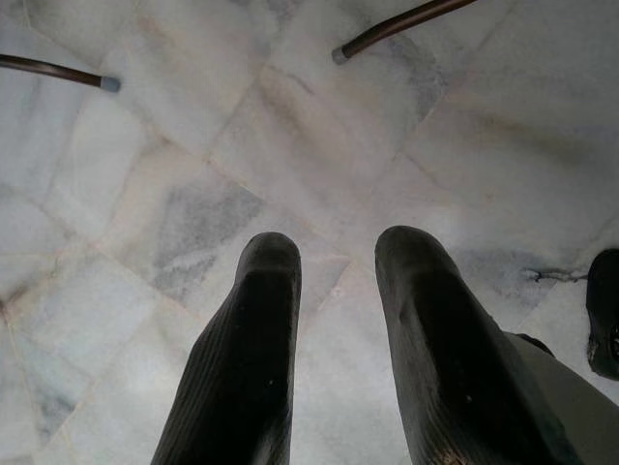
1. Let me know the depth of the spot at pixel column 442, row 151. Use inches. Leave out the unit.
24.8
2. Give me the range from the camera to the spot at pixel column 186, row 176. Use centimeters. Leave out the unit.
70.9
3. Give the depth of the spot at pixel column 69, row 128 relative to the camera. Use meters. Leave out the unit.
0.756
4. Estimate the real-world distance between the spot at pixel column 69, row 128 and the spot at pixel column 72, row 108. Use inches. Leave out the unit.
1.5
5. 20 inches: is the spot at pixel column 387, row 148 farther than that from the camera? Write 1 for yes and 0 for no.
1
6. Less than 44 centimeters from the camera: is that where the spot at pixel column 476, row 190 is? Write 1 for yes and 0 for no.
0
